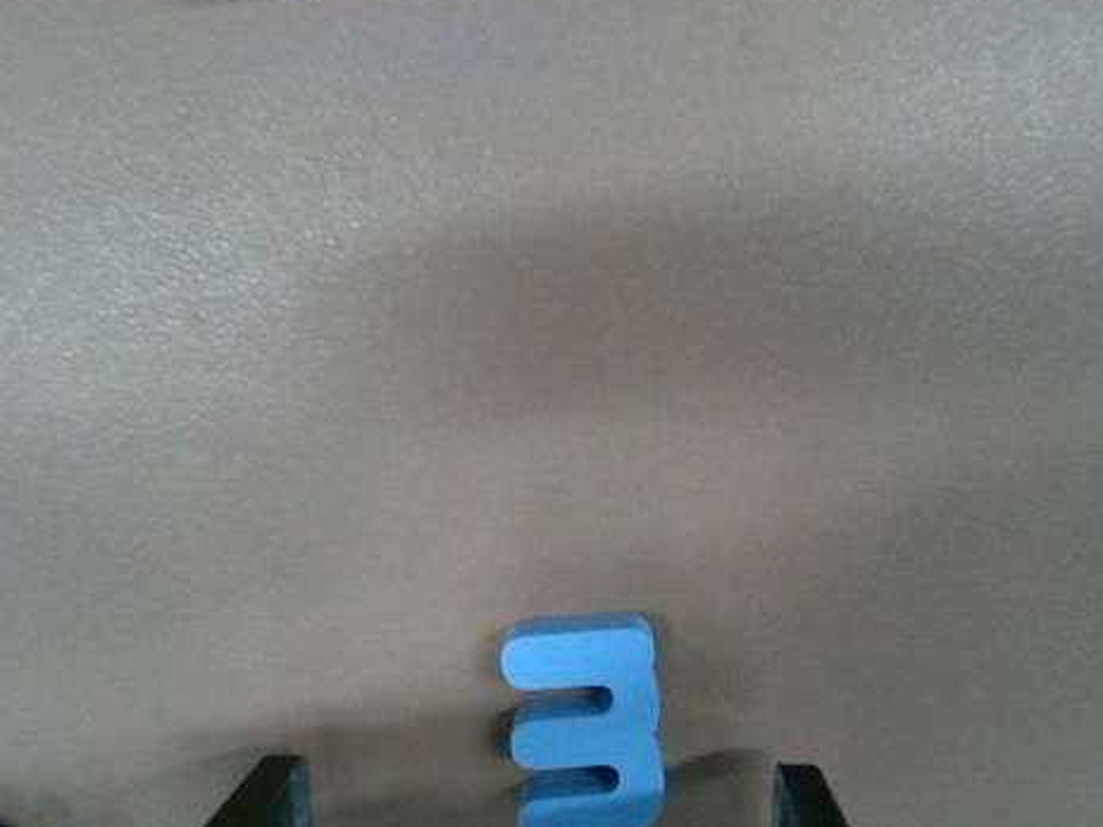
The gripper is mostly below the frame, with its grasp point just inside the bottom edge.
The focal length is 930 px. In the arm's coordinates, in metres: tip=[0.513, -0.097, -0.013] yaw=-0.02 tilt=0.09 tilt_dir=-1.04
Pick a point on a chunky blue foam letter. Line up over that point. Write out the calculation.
Chunky blue foam letter: pixel (603, 792)
Going straight down, the gripper lands at: (540, 819)
Offset right in the image: about 0.011 m
Offset up in the image: about 0.012 m
Image right, in the arm's axes = (cos(yaw), sin(yaw)) = (cos(-0.02), sin(-0.02)) = (1.000, -0.020)
Image up, in the arm's axes = (-sin(yaw), cos(yaw)) = (0.020, 1.000)
Move = offset right * image right + offset up * image up = 0.011 * (1.000, -0.020) + 0.012 * (0.020, 1.000) = (0.011, 0.012) m
Target = tip + move = (0.513, -0.097) + (0.011, 0.012) = (0.524, -0.085) m
Distance to move = sqrt(0.011^2 + 0.012^2) = 0.016 m
Lined up before moving (within 0.02 m)? 0.016 < 0.02, so yes
